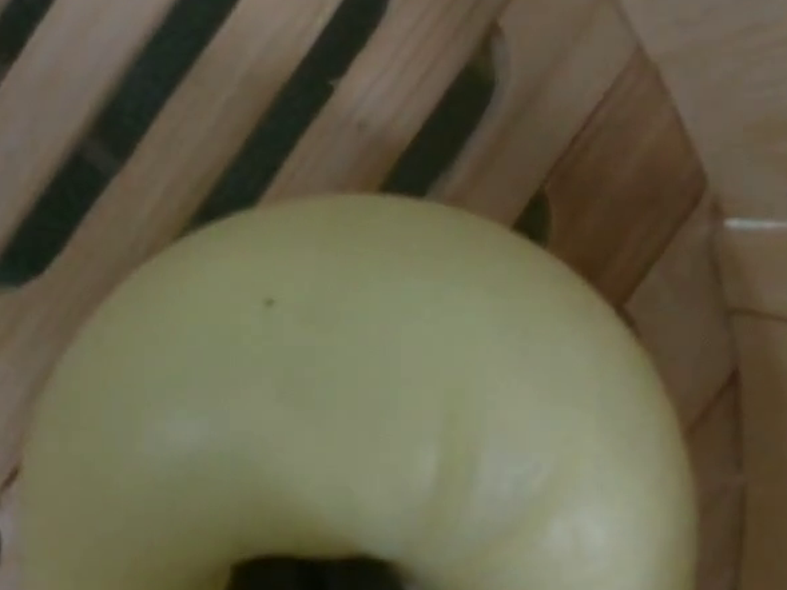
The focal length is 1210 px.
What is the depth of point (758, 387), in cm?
12.3
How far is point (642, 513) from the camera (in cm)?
10.0
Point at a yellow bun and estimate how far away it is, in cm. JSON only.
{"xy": [352, 387], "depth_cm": 9.7}
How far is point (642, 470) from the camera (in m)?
0.101
